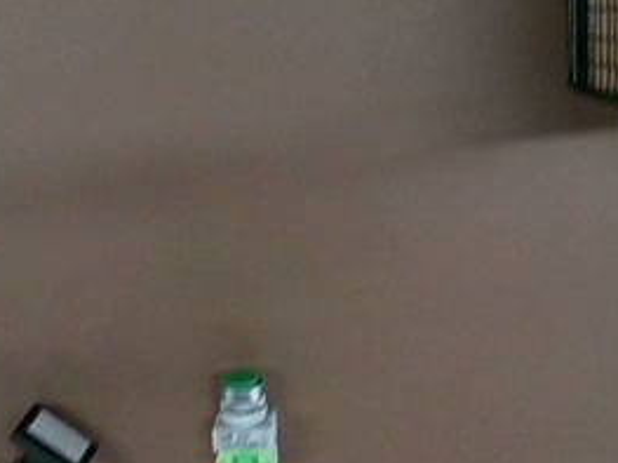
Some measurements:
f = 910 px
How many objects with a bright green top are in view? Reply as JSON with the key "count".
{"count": 1}
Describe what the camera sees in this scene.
The photo shows a mostly empty, plain brown surface. Along the bottom edge are a green-topped part with a pale body and, in the corner to its left, a dark object with a light grey face. A dark-edged object with a tan, slatted or gridded pattern pokes in at the top right corner.
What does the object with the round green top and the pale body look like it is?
A green push button
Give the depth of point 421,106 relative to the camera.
Roughly 52.5 cm from the viewpoint.
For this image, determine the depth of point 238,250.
It's roughly 54.5 cm from the lens.
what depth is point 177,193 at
It's roughly 53.9 cm from the lens.
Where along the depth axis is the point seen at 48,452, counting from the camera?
Somewhere near 54.7 cm.
